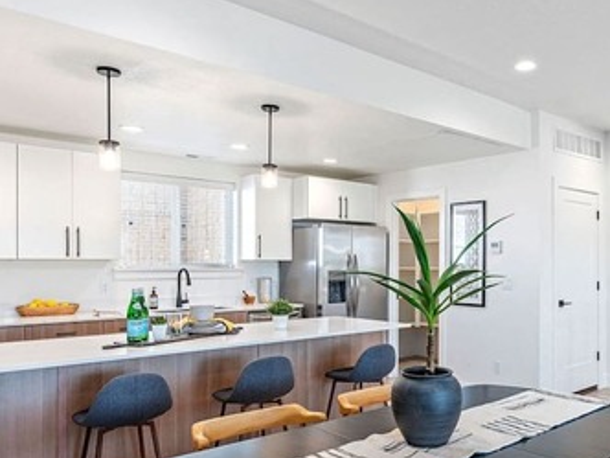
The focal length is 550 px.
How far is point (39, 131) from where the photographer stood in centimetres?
530

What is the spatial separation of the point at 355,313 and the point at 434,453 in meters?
4.61

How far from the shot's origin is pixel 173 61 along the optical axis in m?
3.22

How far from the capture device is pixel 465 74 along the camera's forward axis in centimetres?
416

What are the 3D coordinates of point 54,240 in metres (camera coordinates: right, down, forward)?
(-2.07, 0.12, 5.21)

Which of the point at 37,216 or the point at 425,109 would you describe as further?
the point at 37,216

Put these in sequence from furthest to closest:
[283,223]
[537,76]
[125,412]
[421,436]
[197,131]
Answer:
[283,223] > [197,131] > [537,76] > [125,412] > [421,436]

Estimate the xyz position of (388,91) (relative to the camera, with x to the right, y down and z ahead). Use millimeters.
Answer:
(607, -963, 3944)

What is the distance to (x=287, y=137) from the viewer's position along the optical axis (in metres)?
4.95

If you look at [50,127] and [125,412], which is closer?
[125,412]

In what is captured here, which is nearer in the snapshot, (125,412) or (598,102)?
(125,412)

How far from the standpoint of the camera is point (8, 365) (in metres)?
2.63

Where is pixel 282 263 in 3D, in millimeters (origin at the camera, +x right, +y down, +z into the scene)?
(-229, 421, 6653)

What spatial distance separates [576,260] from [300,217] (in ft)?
9.85

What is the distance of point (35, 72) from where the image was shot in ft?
11.9

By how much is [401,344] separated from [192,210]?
10.1 ft

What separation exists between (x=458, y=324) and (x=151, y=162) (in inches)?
139

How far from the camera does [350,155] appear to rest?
568 centimetres

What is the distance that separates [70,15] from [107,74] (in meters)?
0.68

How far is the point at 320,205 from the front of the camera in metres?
6.33

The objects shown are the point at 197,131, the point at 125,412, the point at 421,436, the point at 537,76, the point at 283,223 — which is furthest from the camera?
the point at 283,223

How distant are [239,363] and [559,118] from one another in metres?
3.78

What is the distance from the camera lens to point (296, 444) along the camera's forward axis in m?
1.80
